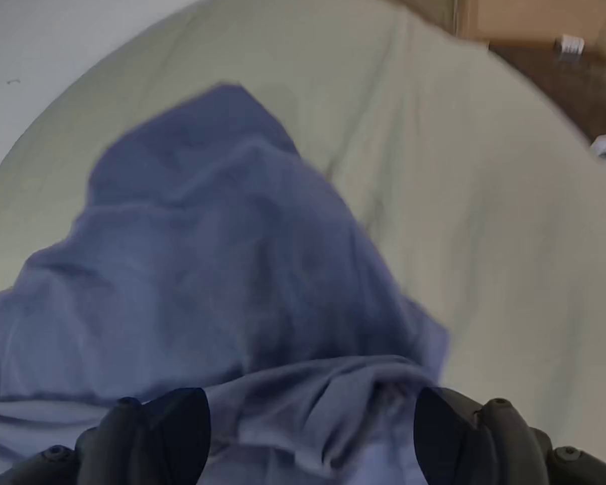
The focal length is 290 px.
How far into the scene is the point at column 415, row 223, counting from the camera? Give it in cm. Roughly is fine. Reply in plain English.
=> I'd say 15 cm.
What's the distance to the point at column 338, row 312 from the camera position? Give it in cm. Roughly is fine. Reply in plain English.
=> The depth is 14 cm.
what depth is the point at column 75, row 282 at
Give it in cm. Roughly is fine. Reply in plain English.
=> Its depth is about 21 cm.
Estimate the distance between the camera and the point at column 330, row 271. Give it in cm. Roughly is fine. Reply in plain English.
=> It's 15 cm away.
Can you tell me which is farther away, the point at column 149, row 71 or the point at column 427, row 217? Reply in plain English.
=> Looks like the point at column 149, row 71.
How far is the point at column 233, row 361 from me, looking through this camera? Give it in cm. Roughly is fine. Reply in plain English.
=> I'd say 17 cm.
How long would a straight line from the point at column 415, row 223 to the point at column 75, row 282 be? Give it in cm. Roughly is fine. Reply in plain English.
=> Looks like 29 cm.
